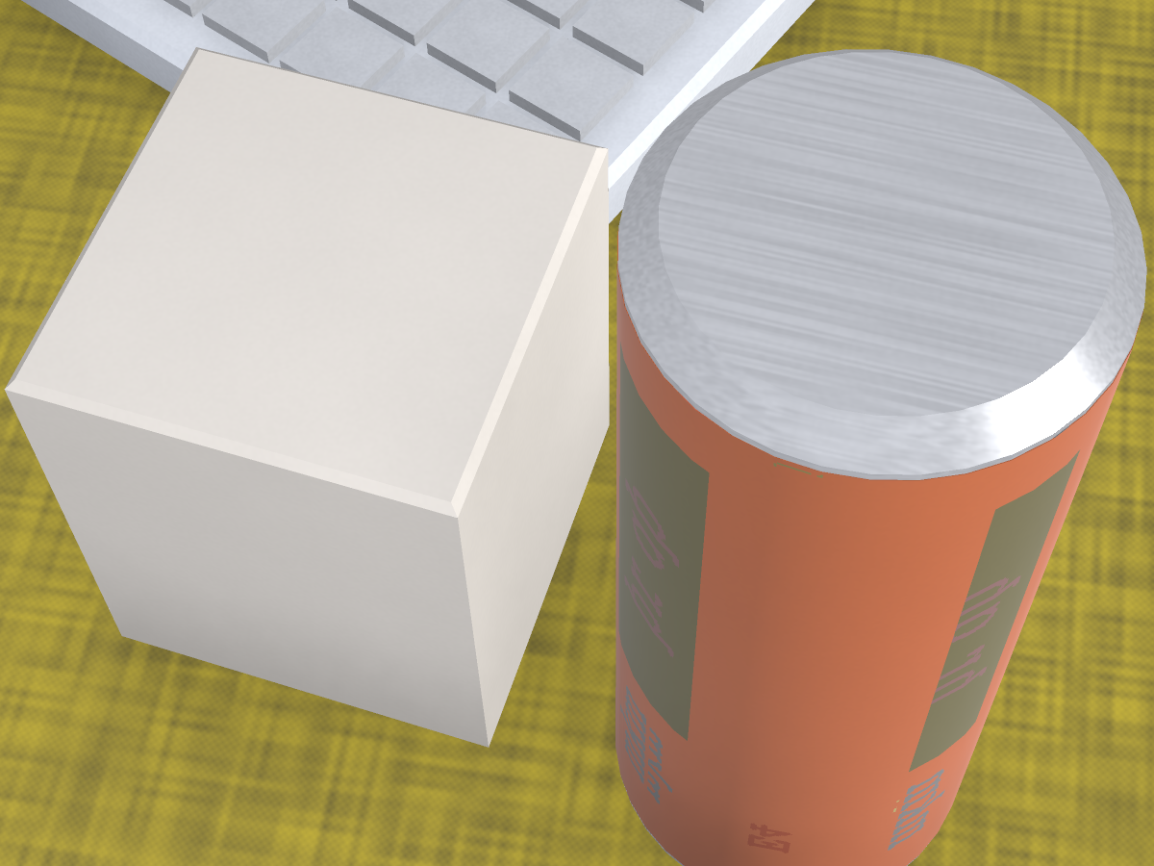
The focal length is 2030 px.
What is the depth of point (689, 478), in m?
0.21
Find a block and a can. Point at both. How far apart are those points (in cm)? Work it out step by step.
Block: at (331, 388), depth ≈ 26.1 cm
Can: at (847, 441), depth ≈ 19.0 cm
Difference in the image plane ≈ 5.7 cm
Depth difference = 26.1 - 19.0 = 7.1 cm
Distance = √(difference in the image plane² + depth difference²) = √(5.7² + 7.1²) = 9.1 cm
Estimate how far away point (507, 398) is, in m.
0.26
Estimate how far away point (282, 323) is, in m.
0.27
